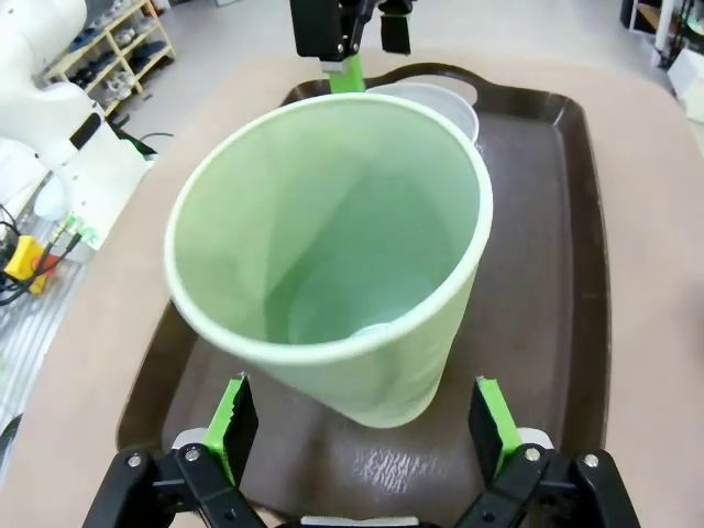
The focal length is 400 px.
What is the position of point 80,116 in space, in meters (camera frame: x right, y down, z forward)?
(-0.366, -0.209, 0.411)

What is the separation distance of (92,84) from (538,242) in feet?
9.69

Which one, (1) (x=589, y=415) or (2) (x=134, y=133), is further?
(2) (x=134, y=133)

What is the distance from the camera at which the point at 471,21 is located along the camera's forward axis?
2.15m

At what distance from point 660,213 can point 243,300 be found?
32.3cm

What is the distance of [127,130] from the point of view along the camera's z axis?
7.182ft

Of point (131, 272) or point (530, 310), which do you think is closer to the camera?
point (530, 310)

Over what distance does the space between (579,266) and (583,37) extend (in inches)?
100.51

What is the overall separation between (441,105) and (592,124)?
0.17 meters

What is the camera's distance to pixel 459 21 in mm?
2167

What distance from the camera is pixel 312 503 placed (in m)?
0.20

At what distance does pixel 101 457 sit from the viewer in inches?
9.32

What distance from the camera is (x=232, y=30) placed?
106.88 inches

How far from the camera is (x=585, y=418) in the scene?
18.6 cm

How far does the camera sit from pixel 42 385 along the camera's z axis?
0.919ft

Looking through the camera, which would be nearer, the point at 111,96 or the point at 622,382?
the point at 622,382

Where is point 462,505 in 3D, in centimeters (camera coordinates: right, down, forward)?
(5.8, 12.6, 18.7)

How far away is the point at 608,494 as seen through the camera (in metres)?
0.07

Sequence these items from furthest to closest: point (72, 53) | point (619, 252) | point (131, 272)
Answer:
point (72, 53) → point (131, 272) → point (619, 252)

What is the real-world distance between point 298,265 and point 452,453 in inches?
5.55

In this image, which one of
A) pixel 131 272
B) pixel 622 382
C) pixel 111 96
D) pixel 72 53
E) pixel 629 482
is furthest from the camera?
pixel 111 96

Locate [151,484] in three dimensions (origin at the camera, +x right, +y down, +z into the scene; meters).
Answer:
(-0.050, 0.051, 0.078)

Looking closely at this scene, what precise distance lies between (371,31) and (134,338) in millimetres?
2597
